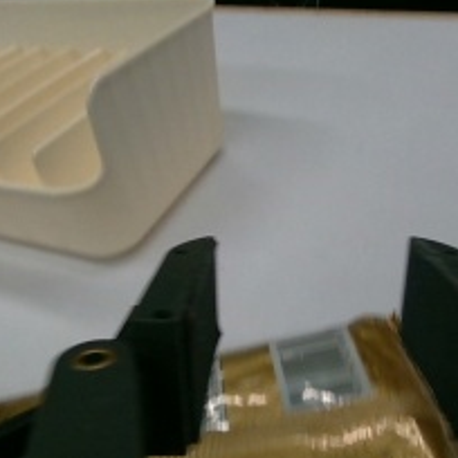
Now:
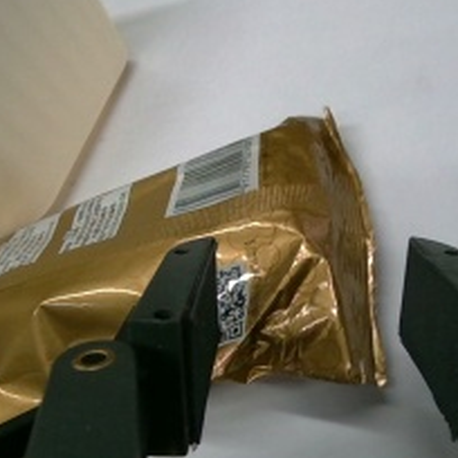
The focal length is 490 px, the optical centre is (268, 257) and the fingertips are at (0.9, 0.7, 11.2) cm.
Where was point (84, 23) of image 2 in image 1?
[205, 107]
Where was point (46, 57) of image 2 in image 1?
[177, 130]
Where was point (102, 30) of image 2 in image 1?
[213, 115]
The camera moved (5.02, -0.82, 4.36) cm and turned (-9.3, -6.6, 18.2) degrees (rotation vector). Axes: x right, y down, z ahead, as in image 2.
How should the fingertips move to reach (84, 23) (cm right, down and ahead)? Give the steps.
Match in image 1: (205, 107)
Lens distortion: small
Without the rotation = (205, 107) rotated by (9.3, 6.6, -18.2) degrees = (200, 39)
Shift in x = 200 - 84 = 116 px
Pixels from centre = 200 - 268 = -68 px
Depth = (focal length · move right - pixels from centre · move ahead) / shift = (490 · 5.02 - (-68) · 4.36) / 116 = (2459.8 - (-296.48)) / 116 = 2756.28 / 116 = 23.8 cm
Right of the camera = (x - centre x) · depth / focal length = (84 - 268) · 23.8 / 490 = -8.9 cm
Down from the camera = (y - centre y) · depth / focal length = (23 - 257) · 23.8 / 490 = -11.4 cm
Offset = (right, down, depth) - fingertips = (-8.9, -11.4, 23.8) - (0.9, 0.7, 11.2) = (-9.8, -12.1, 12.6) cm
Between the fingers? no
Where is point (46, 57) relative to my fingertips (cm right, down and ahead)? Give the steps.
Match in image 1: (177, 130)
Lens distortion: small
Without the rotation = (177, 130) rotated by (9.3, 6.6, -18.2) degrees = (182, 73)
Shift in x = 182 - 46 = 136 px
Pixels from centre = 182 - 268 = -86 px
Depth = (focal length · move right - pixels from centre · move ahead) / shift = (490 · 5.02 - (-86) · 4.36) / 136 = (2459.8 - (-374.96)) / 136 = 2834.76 / 136 = 20.8 cm
Right of the camera = (x - centre x) · depth / focal length = (46 - 268) · 20.8 / 490 = -9.4 cm
Down from the camera = (y - centre y) · depth / focal length = (57 - 257) · 20.8 / 490 = -8.5 cm
Offset = (right, down, depth) - fingertips = (-9.4, -8.5, 20.8) - (0.9, 0.7, 11.2) = (-10.3, -9.2, 9.6) cm
Between the fingers? no
